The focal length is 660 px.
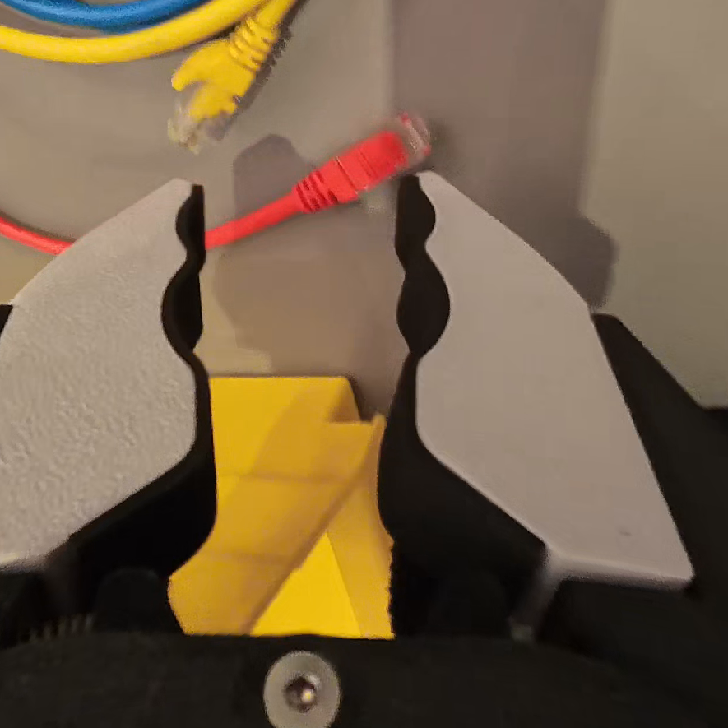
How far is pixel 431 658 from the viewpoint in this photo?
0.191 feet

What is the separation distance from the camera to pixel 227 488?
0.596 feet

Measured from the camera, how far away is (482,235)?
0.11 m

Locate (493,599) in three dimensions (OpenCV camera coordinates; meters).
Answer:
(0.011, 0.019, 0.065)

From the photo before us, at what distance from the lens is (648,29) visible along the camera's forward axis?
0.459 ft

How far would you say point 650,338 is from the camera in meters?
0.19

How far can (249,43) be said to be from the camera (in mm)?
142

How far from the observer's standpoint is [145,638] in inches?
2.23

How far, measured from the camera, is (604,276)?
0.18 m

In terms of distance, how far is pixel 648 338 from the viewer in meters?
0.19
